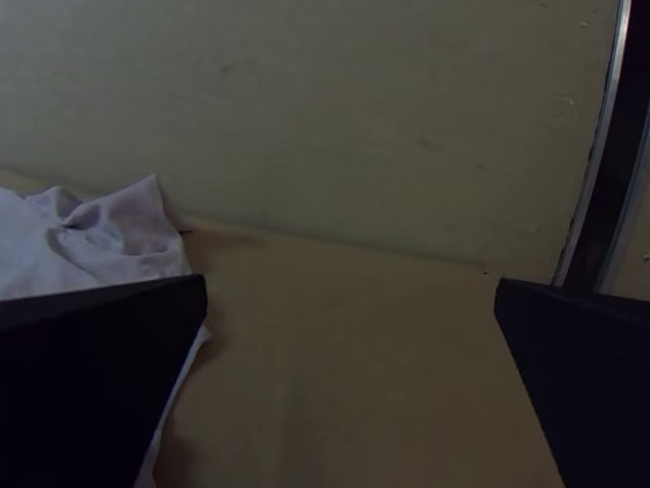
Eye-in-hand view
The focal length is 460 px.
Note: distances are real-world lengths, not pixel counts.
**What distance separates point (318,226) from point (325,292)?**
From point (318,226) to point (325,292) it is 152 mm.

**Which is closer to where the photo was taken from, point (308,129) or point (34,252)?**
Depth-wise, of point (308,129) and point (34,252), the nearer is point (34,252).

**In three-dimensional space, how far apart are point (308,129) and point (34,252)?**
From point (308,129) to point (34,252) it is 339 mm.

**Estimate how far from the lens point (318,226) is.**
Seen from the camera, point (318,226) lies at a depth of 580 mm.

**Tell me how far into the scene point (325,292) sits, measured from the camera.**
The range from the camera to point (325,292) is 445 mm.

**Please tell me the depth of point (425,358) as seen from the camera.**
Along the camera's viewing axis, point (425,358) is 364 mm out.

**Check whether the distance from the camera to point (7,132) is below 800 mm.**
yes

